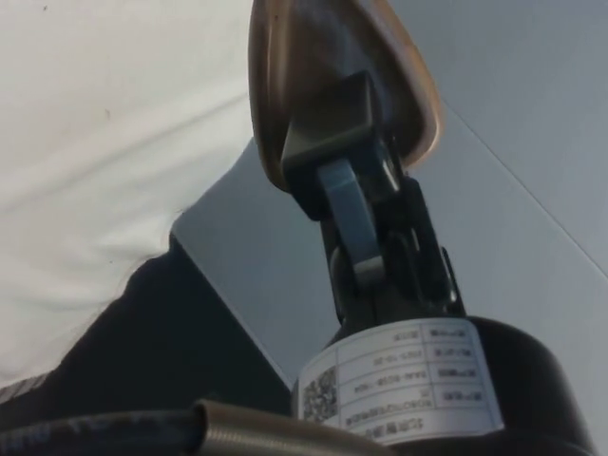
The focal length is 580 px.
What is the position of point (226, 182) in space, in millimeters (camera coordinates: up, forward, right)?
(153, 1596, -219)

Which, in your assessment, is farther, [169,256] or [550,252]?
[169,256]

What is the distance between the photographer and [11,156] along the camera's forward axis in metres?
0.508

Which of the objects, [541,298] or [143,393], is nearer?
[541,298]

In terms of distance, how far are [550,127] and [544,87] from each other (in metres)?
0.081

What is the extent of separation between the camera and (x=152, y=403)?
58.80 inches

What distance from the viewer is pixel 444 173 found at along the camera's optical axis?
131.8cm

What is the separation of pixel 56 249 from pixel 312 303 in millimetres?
935

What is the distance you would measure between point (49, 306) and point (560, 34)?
1.043 meters

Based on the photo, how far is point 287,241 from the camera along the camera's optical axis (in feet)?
5.111

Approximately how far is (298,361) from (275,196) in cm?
47.5

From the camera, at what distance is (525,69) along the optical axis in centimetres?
118.4

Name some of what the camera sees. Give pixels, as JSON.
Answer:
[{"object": "cup", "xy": [275, 85]}]

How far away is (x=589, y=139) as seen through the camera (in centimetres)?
116.2

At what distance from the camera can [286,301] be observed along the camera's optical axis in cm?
160.4

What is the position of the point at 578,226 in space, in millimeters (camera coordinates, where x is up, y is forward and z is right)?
(24, 1212, 566)

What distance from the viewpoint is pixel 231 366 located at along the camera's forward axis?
162.7 centimetres

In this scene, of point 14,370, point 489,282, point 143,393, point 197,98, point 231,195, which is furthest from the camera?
point 231,195
